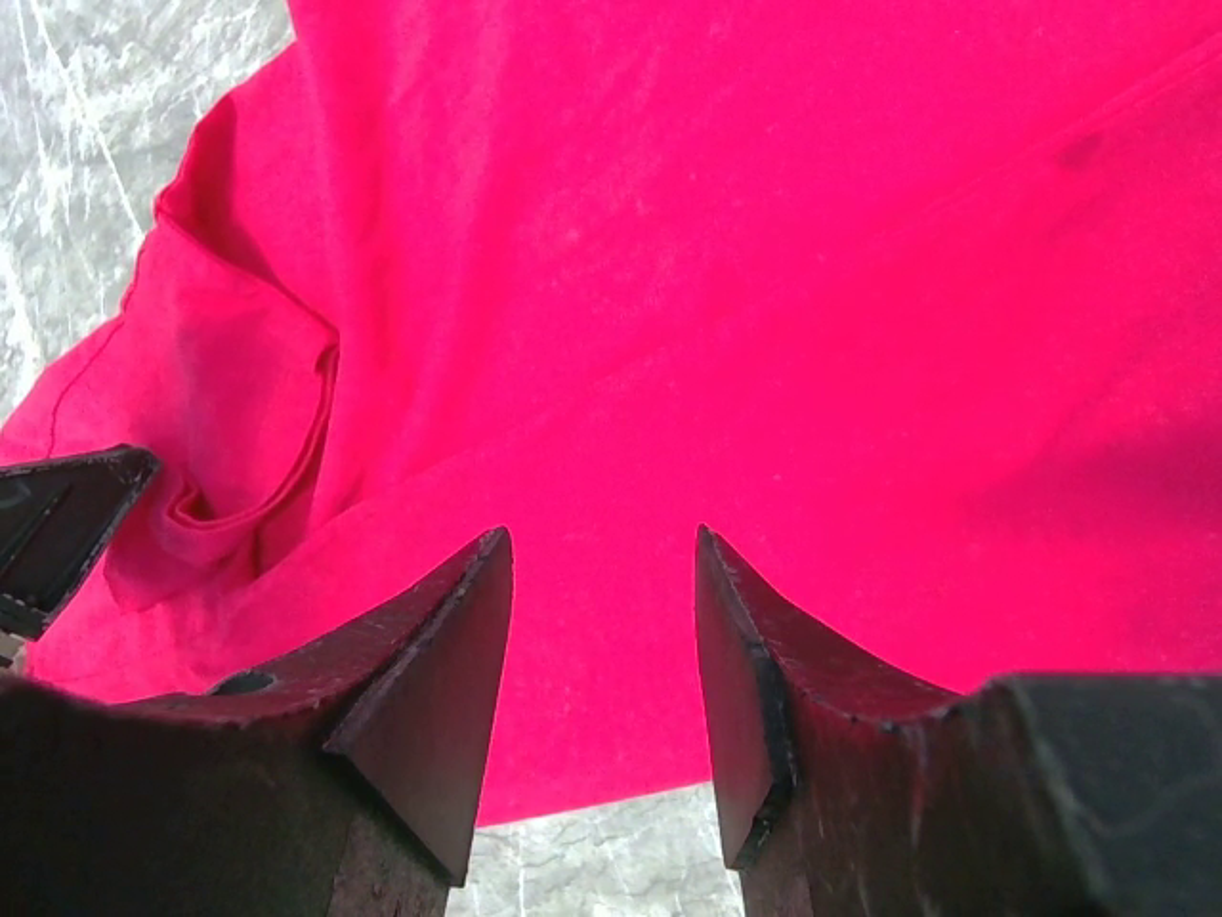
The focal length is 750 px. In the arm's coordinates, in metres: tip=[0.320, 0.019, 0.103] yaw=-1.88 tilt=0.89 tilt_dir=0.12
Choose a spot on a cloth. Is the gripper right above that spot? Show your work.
Cloth: pixel (837, 281)
Where the gripper would land: (748, 490)
Gap right in the image ~ 0.026 m
Gap up in the image ~ 0.061 m
Image right, in the arm's axes = (cos(yaw), sin(yaw)) = (cos(-1.88), sin(-1.88)) = (-0.304, -0.953)
Image up, in the arm's axes = (-sin(yaw), cos(yaw)) = (0.953, -0.304)
Move = gap right * image right + gap up * image up = 0.026 * (-0.304, -0.953) + 0.061 * (0.953, -0.304) = (0.050, -0.043) m
Goal = tip + move = (0.320, 0.019) + (0.050, -0.043) = (0.370, -0.024) m
Length of the move = sqrt(0.050**2 + (-0.043)**2) = 0.066 m
Lined up (within 0.02 m)? 0.066 >= 0.02, so no
